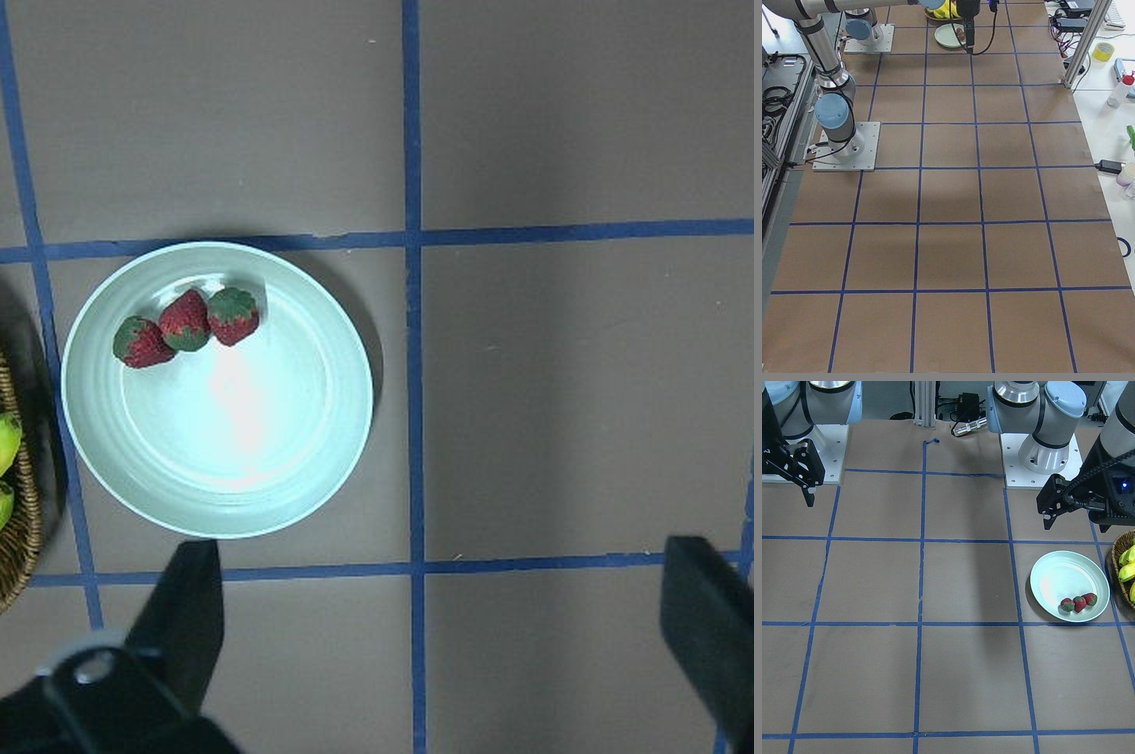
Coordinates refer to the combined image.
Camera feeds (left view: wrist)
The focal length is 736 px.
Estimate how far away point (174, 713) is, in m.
0.08
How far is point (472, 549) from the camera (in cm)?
53.1
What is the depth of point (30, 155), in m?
0.45
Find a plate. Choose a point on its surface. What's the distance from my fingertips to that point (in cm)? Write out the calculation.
Where the fingertips would meet: pixel (440, 553), depth ≈ 15.9 cm
Plate: pixel (236, 456), depth ≈ 49.9 cm
Ahead = object depth − fingertip depth = 49.9 − 15.9 = 34.0 cm
Right of the fingertips ≈ -11.4 cm
Down from the fingertips ≈ 1.7 cm
Distance = √(ahead² + right² + down²) = √(34.0² + (-11.4)² + 1.7²) = 35.9 cm
